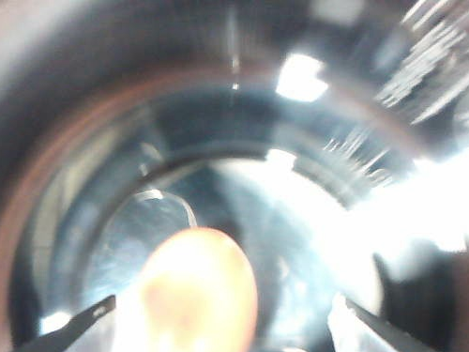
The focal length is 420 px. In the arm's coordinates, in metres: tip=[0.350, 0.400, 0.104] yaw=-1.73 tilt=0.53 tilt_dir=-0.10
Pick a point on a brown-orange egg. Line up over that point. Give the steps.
Brown-orange egg: pixel (195, 313)
Where the gripper would land: (226, 305)
Offset right in the picture ~ -0.009 m
Offset up in the picture ~ -0.002 m
Picture right, in the arm's axes = (cos(yaw), sin(yaw)) = (cos(-1.73), sin(-1.73)) = (-0.159, -0.987)
Picture up, in the arm's axes = (-sin(yaw), cos(yaw)) = (0.987, -0.159)
Move = offset right * picture right + offset up * picture up = -0.009 * (-0.159, -0.987) + (-0.002) * (0.987, -0.159) = (-0.001, 0.009) m
New position = tip + move = (0.350, 0.400) + (-0.001, 0.009) = (0.349, 0.409) m
Distance to move = sqrt((-0.001)**2 + 0.009**2) = 0.009 m
Lined up before moving (within 0.02 m)? 0.009 < 0.02, so yes
